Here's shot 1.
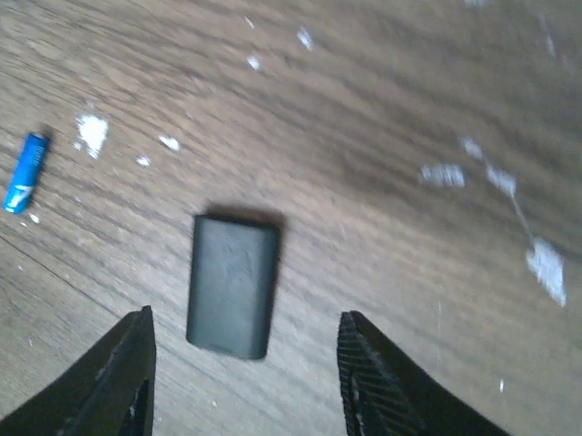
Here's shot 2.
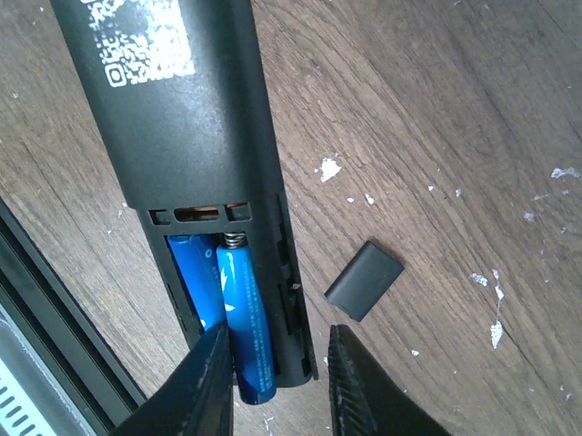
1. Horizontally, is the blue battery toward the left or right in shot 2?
Left
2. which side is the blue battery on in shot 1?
Left
